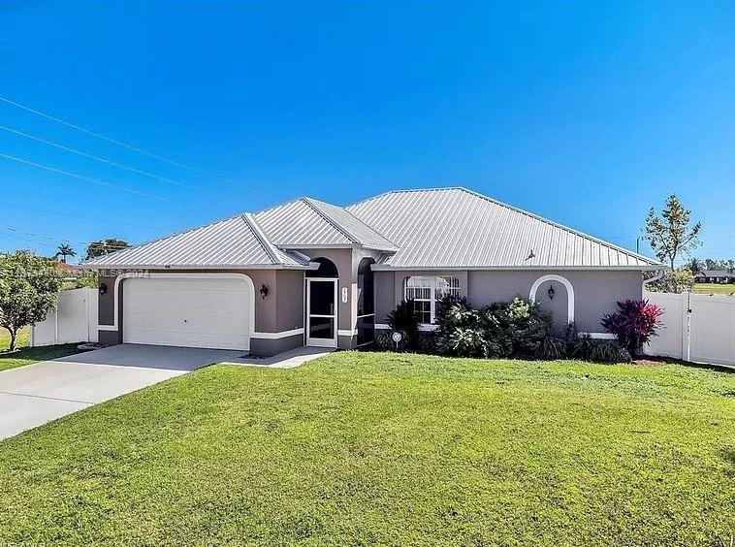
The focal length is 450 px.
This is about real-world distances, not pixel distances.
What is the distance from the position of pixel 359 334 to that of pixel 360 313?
73 cm

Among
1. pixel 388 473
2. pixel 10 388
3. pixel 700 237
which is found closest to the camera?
pixel 388 473

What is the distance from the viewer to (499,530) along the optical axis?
13.9 ft

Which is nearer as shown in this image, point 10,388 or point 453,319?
point 10,388

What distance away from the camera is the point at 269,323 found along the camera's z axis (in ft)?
45.5

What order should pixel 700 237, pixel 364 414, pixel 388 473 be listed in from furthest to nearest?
pixel 700 237, pixel 364 414, pixel 388 473

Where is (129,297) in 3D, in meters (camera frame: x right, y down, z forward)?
(-8.43, 0.84, 15.81)

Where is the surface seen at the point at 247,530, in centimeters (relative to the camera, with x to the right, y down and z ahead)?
(-115, 247, 430)

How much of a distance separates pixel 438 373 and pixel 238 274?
7125mm

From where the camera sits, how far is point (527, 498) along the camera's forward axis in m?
4.79

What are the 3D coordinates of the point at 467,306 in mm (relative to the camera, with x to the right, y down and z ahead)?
(3464, 1155, 15406)

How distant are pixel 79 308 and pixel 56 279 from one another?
1.31 metres

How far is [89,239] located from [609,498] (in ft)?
132

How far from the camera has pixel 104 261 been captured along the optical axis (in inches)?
611

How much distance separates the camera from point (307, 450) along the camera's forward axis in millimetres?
6129

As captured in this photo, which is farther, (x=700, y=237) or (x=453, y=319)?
(x=700, y=237)

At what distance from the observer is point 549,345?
14.1 m

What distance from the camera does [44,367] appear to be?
11992 mm

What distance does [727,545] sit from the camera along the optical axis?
402 centimetres

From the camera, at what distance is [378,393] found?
9.04 meters

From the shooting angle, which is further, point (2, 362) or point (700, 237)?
point (700, 237)

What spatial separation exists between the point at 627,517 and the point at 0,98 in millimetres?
22139

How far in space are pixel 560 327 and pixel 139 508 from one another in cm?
1378
